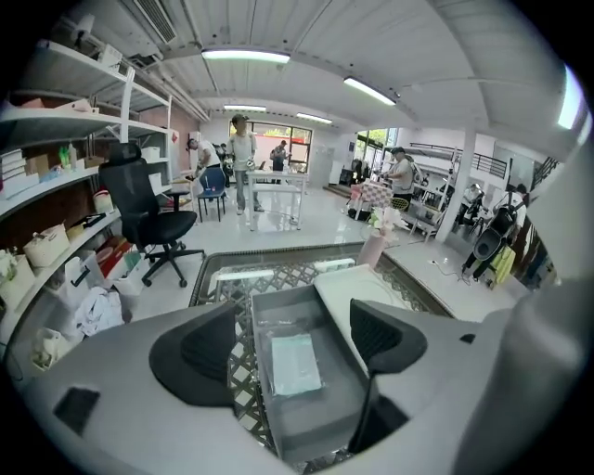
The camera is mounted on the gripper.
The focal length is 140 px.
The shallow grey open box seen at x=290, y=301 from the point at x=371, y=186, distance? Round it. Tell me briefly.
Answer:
My estimate is 2.7 m.
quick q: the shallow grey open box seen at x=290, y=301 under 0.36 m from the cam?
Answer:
yes
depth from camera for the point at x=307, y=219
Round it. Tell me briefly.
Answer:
It's roughly 2.5 m from the lens.
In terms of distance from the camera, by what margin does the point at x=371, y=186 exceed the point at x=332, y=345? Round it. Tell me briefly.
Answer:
Close to 2.1 m.
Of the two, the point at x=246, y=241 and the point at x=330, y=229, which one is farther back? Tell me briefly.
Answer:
The point at x=330, y=229, I'd say.
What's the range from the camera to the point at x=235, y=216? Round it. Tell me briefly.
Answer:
Looks like 2.3 m.
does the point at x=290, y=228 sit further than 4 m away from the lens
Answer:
no
